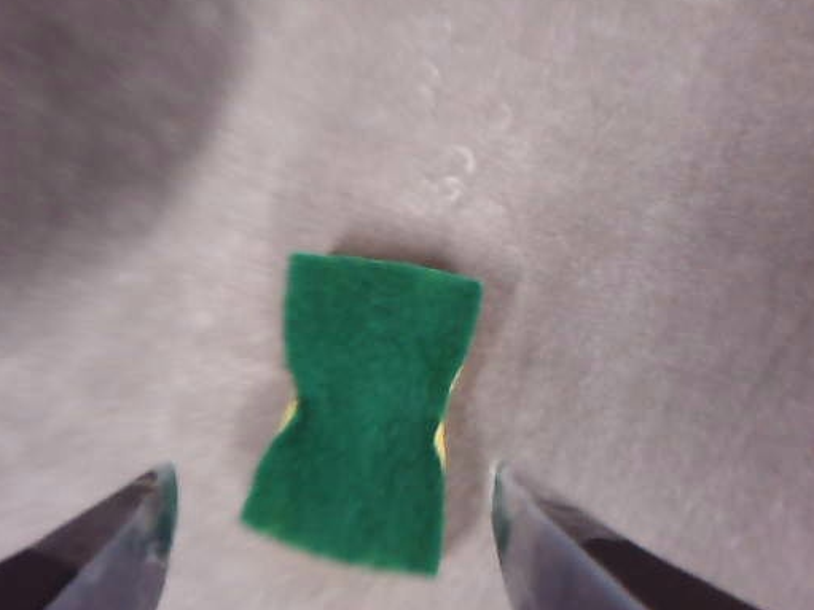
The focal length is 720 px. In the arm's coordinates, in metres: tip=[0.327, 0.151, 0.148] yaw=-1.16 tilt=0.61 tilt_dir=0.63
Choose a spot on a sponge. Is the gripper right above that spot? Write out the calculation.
Sponge: pixel (367, 410)
Going straight down, the gripper lands at: (379, 491)
Gap right in the image ≈ -0.004 m
Gap up in the image ≈ 0.027 m
Image right, in the arm's axes = (cos(yaw), sin(yaw)) = (cos(-1.16), sin(-1.16)) = (0.399, -0.917)
Image up, in the arm's axes = (-sin(yaw), cos(yaw)) = (0.917, 0.399)
Move = gap right × image right + gap up × image up = -0.004 × (0.399, -0.917) + 0.027 × (0.917, 0.399) = (0.023, 0.014) m
Target = tip + move = (0.327, 0.151) + (0.023, 0.014) = (0.350, 0.165) m
Distance to move = √(0.023² + 0.014²) = 0.027 m
Lined up (within 0.02 m)? 0.027 ≥ 0.02, so no
